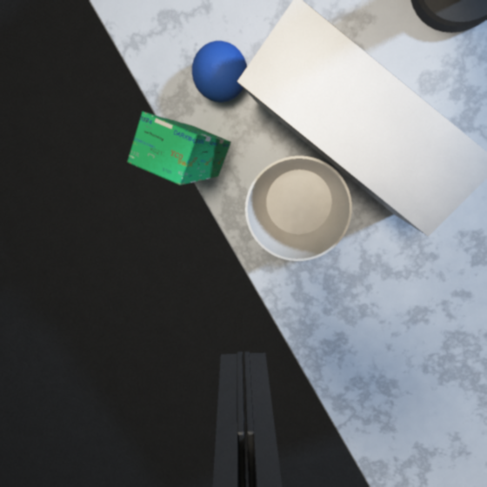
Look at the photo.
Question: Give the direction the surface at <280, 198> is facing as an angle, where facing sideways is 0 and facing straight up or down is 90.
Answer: 90°

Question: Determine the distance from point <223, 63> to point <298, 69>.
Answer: 9.6 centimeters

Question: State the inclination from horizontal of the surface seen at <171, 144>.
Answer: 0°

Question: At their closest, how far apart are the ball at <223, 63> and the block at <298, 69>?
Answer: 1.4 centimeters

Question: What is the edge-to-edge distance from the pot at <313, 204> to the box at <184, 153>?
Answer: 4.6 centimeters

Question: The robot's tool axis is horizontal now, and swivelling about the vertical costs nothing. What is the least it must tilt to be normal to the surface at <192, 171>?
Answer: 0°

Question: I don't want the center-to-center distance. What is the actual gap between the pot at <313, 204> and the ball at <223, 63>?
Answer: 8.1 centimeters

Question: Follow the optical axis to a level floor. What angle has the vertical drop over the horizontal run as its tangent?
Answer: 74°

